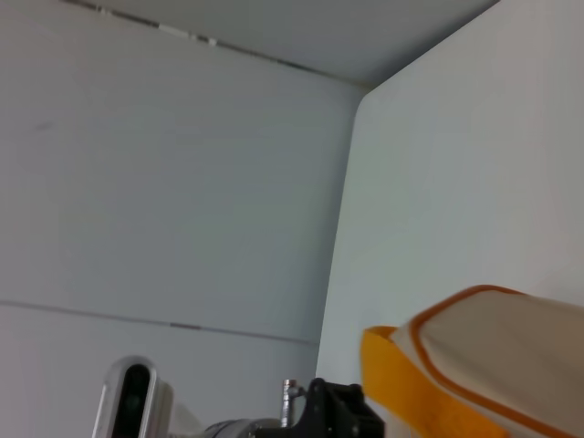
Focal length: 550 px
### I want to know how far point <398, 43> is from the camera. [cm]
69.8

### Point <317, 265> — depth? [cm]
85.1

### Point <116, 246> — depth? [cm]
76.7

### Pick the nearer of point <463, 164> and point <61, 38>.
point <463, 164>

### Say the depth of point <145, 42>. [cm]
77.9

